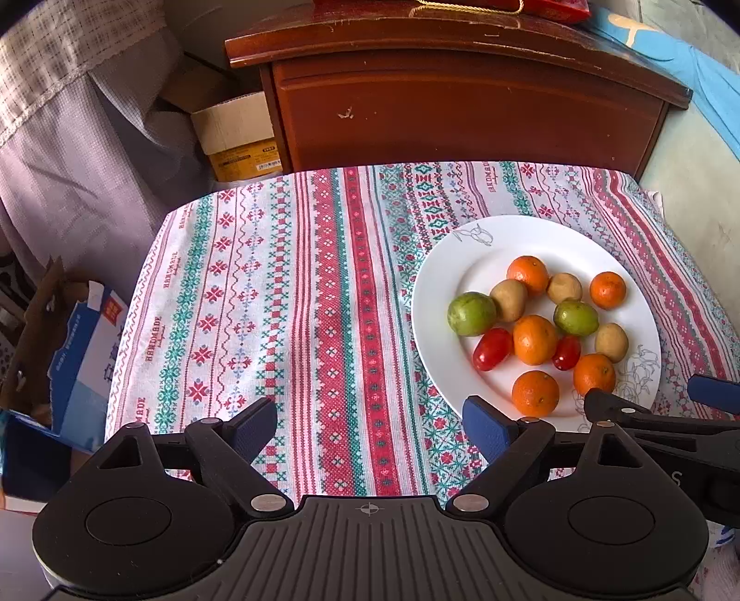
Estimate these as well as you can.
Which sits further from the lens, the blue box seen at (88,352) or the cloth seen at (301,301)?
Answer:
I'd go with the blue box.
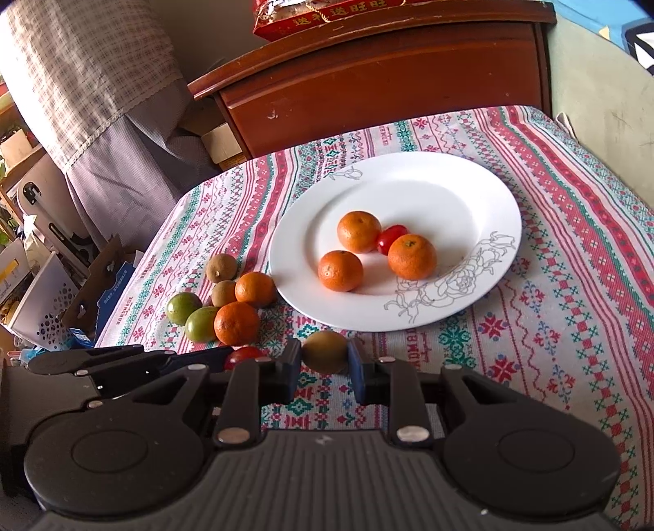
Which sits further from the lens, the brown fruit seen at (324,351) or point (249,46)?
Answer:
I'd go with point (249,46).
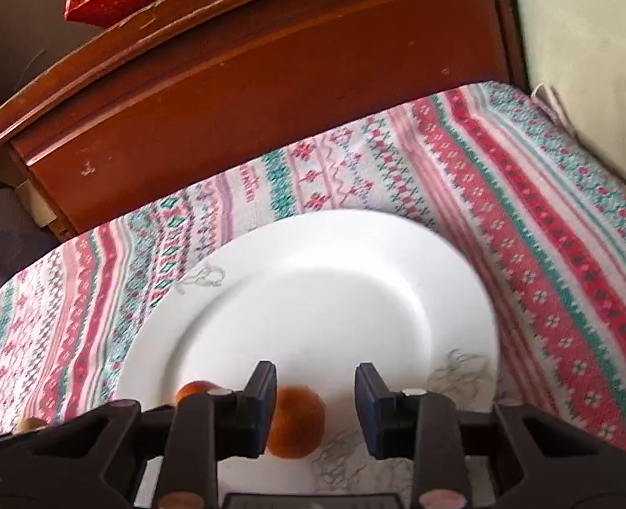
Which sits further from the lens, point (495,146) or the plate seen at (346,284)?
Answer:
I'd go with point (495,146).
